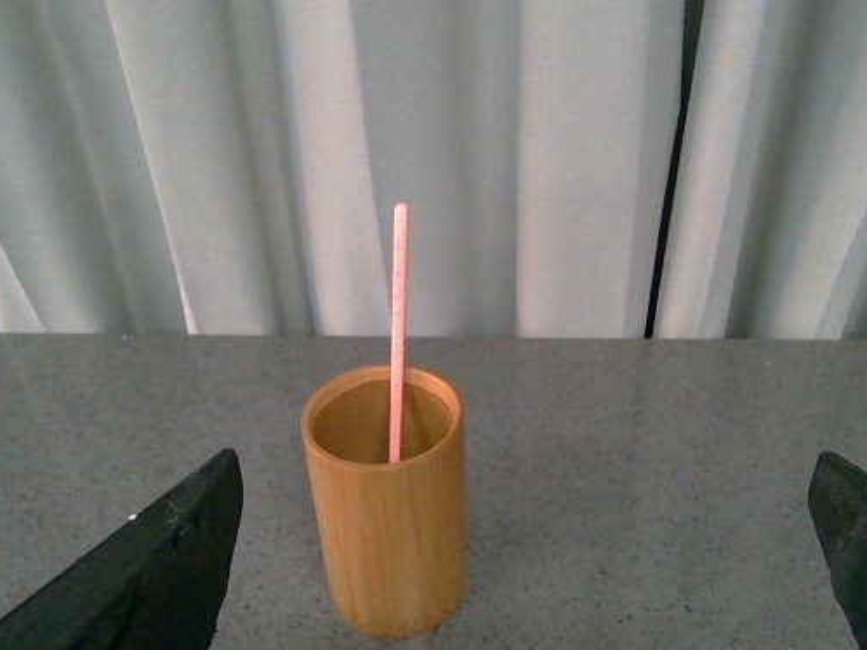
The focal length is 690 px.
Operator: what correction lines the end effector up with the holder at 388,550? horizontal and vertical
Give it in inches. No need to be exact.
Robot: 2 left / 8 down
Operator: Tool tip moves 20 inches along its heading. Still short of the chopstick at 400,325 afterwards?
Robot: nope
Operator: Please say if the chopstick at 400,325 is on the left or right of the tool.
Robot: left
Operator: How much further along its pointing direction must the tool tip go to reach the level of the holder at 388,550, in inches? No need to be exact.
Robot: 6
